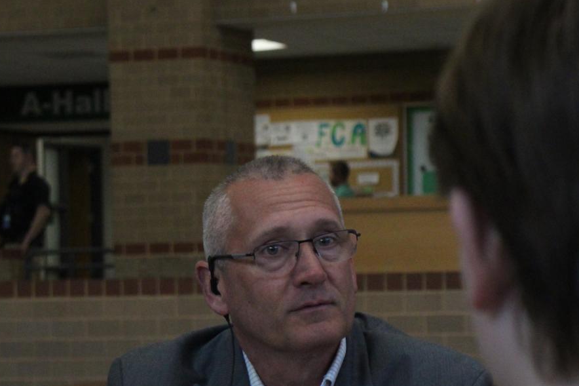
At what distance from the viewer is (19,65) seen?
51.3 feet

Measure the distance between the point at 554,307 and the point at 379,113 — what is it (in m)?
14.8

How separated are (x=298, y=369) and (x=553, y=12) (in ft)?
5.60

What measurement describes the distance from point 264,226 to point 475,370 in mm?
471

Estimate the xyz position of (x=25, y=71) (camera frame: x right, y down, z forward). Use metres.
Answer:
(-3.07, -1.41, 16.18)

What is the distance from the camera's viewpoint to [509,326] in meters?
0.84

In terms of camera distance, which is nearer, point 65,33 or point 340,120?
point 65,33

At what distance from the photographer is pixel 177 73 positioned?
11.5 m

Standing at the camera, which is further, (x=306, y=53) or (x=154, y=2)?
(x=306, y=53)

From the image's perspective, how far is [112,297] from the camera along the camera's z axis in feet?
26.3

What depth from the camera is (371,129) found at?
51.1 ft

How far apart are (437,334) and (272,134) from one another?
8.68 metres

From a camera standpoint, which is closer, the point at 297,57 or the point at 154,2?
the point at 154,2

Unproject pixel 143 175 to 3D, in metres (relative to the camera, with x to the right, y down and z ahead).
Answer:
(-1.21, -0.14, 11.53)

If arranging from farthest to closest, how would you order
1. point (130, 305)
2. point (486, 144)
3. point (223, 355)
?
point (130, 305), point (223, 355), point (486, 144)

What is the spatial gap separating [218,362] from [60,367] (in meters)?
5.71

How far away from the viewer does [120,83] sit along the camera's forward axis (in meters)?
11.6

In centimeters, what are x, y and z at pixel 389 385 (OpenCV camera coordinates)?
(18, 34, 241)

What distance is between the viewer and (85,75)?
16.5 meters

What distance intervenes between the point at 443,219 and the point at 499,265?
350 inches

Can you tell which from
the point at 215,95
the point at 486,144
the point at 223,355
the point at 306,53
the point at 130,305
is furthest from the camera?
the point at 306,53

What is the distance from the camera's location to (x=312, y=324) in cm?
247

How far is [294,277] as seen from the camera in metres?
2.55
